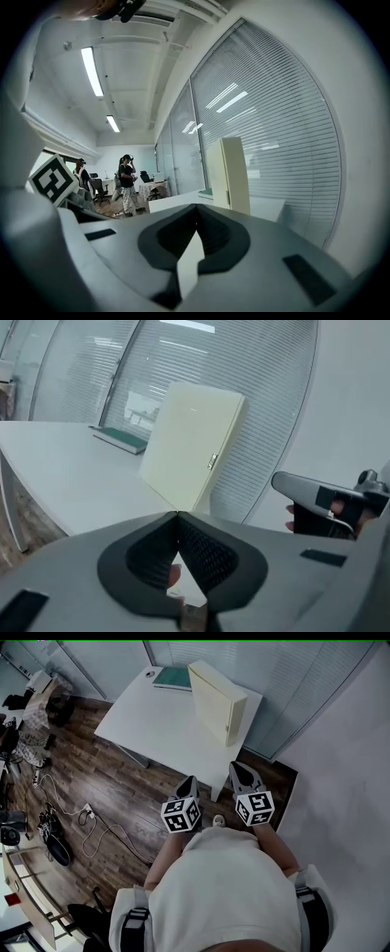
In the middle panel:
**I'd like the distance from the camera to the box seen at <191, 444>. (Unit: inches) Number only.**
12.6

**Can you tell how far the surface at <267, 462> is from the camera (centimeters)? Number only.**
69.5

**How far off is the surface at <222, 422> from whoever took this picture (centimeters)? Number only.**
27.4

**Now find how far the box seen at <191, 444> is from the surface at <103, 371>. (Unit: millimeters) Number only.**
840

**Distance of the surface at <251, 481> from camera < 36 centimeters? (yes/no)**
No.

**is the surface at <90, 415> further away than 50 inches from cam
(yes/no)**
No.

